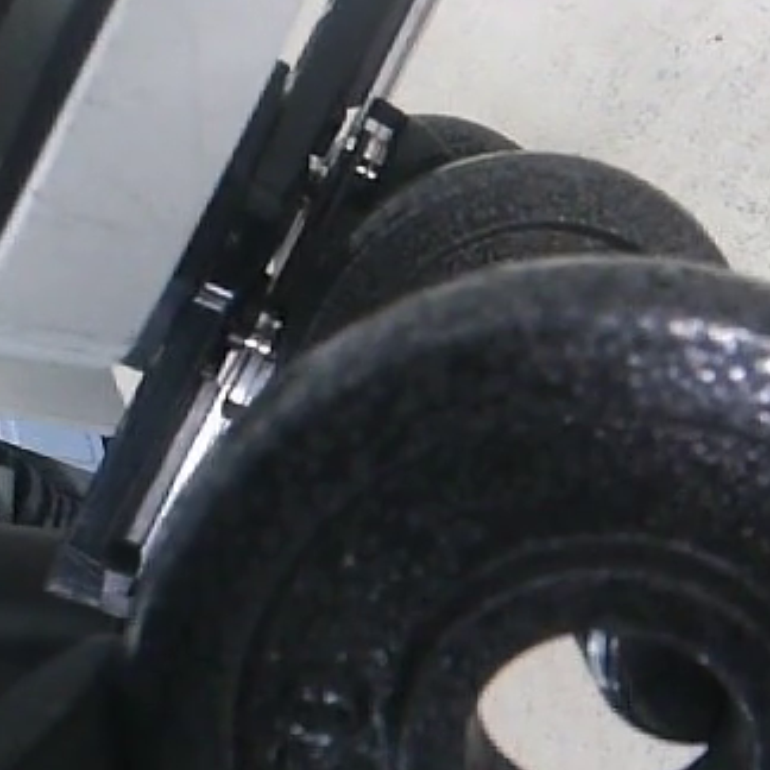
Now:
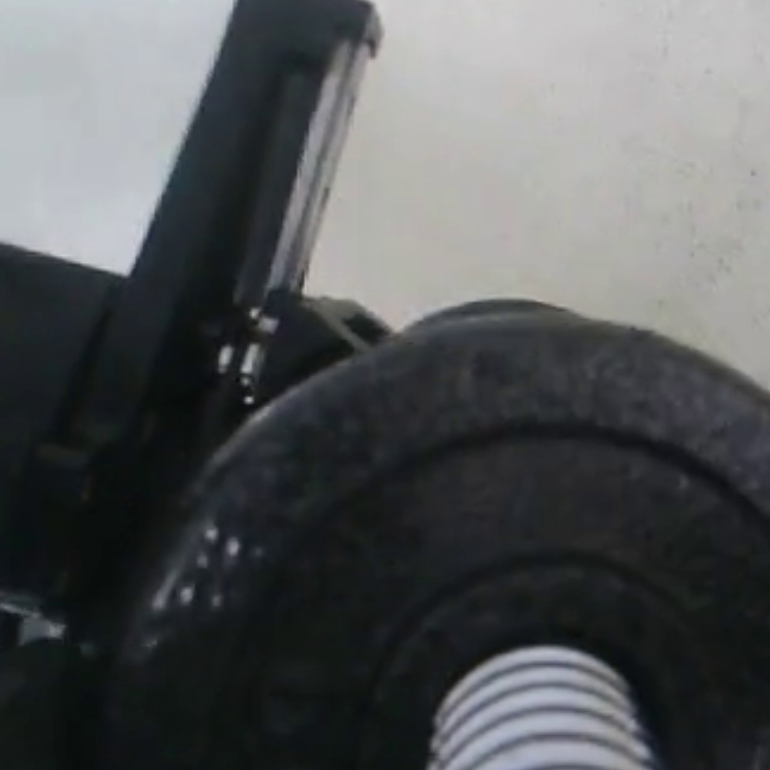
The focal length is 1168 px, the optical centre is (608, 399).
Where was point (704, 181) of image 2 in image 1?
[631, 50]
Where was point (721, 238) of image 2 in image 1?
[641, 101]
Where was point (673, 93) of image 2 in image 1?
out of view
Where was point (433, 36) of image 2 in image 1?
out of view
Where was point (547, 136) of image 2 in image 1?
out of view
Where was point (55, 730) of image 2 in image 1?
on the gripper
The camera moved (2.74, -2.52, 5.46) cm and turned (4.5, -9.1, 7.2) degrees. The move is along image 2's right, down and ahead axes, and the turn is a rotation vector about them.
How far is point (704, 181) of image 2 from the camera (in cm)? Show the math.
Match in image 1: (631, 50)
Lens distortion: small
Without the rotation = (631, 50) rotated by (-4.5, 9.1, -7.2) degrees = (778, 132)
Shift in x = 778 - 704 = 74 px
Pixels from centre = 778 - 608 = 170 px
Depth = (focal length * move right - pixels from centre * move ahead) / shift = (1168 * 2.74 - 170 * 5.46) / 74 = (3200.32 - 928.2) / 74 = 2272.12 / 74 = 30.7 cm
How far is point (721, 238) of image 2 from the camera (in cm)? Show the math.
Match in image 1: (641, 101)
Lens distortion: small
Without the rotation = (641, 101) rotated by (-4.5, 9.1, -7.2) degrees = (794, 180)
Shift in x = 794 - 721 = 73 px
Pixels from centre = 794 - 608 = 186 px
Depth = (focal length * move right - pixels from centre * move ahead) / shift = (1168 * 2.74 - 186 * 5.46) / 73 = (3200.32 - 1015.56) / 73 = 2184.76 / 73 = 29.9 cm
